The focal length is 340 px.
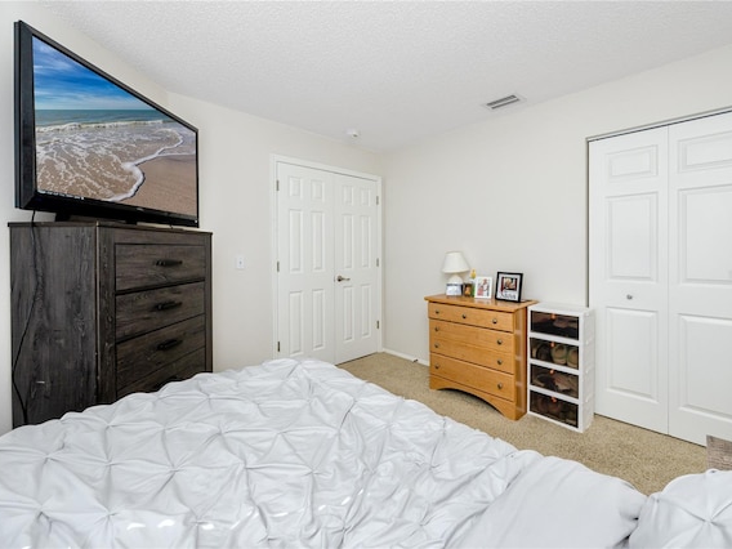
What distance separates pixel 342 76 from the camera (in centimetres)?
233

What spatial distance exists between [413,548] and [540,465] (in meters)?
0.42

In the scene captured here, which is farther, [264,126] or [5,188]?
[264,126]

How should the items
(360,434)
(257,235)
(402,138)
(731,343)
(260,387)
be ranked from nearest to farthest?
(360,434)
(260,387)
(731,343)
(257,235)
(402,138)

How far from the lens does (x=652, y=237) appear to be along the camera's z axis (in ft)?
7.62

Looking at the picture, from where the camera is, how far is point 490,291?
119 inches

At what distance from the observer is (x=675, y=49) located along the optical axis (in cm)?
206

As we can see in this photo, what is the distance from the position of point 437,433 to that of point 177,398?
0.97m

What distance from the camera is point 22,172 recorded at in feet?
4.46

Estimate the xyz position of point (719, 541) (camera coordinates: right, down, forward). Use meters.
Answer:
(0.57, 0.43, 0.55)

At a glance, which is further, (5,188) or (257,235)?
(257,235)

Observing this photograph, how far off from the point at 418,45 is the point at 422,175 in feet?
5.80

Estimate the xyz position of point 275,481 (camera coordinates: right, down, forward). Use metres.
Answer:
(-0.23, 0.53, 0.85)

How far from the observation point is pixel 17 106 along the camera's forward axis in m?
1.35

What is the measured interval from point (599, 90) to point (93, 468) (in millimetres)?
3439

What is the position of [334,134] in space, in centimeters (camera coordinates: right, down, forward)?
(-33, -145, 347)

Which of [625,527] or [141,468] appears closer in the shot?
[625,527]

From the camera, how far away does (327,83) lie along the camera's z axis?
7.93 feet

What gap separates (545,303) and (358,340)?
2.04 metres

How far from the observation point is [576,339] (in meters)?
2.37

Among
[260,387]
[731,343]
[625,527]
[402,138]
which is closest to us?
[625,527]

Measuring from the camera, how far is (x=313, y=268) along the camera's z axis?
349 cm

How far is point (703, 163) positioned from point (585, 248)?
81 centimetres
